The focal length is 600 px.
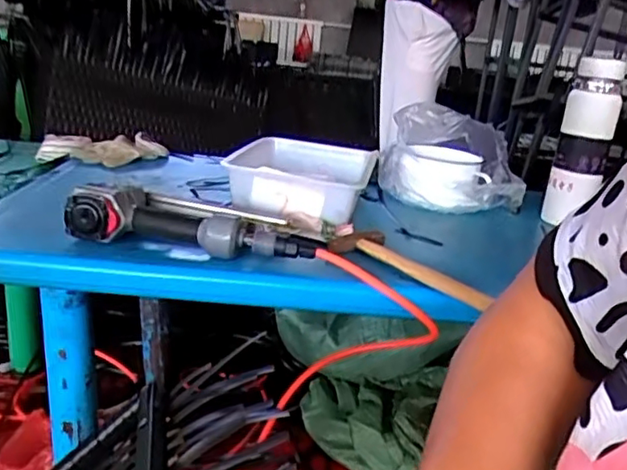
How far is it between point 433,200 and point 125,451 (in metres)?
0.662

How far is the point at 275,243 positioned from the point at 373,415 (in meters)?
0.543

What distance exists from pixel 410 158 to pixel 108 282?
55.0 cm

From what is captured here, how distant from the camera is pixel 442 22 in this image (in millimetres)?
2014

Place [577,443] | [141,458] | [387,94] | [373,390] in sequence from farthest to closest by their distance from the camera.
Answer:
[387,94], [373,390], [141,458], [577,443]

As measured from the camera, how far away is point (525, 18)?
1686 mm

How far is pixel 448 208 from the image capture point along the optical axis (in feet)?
3.337

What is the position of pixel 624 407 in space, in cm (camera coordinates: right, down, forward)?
(11.7, 6.5, 22.0)

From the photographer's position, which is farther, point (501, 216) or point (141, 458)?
point (501, 216)

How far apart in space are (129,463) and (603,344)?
370 mm

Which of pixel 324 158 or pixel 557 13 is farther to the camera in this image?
pixel 557 13

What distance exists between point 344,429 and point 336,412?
7.7 centimetres

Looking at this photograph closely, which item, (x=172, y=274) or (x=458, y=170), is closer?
(x=172, y=274)

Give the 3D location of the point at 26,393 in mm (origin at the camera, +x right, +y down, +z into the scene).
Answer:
(-600, 333, 1273)

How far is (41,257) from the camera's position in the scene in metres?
0.665

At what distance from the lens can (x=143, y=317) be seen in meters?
1.218

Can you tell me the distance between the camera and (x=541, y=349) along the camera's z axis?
30.9 centimetres

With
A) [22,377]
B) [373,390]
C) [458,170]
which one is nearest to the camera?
[458,170]

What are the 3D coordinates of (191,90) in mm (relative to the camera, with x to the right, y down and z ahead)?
(-367, -437, 1820)

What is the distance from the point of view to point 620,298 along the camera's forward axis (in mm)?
275

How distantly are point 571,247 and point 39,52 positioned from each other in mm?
1749

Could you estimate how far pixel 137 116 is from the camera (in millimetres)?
1832

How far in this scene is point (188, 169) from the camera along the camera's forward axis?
3.667 ft
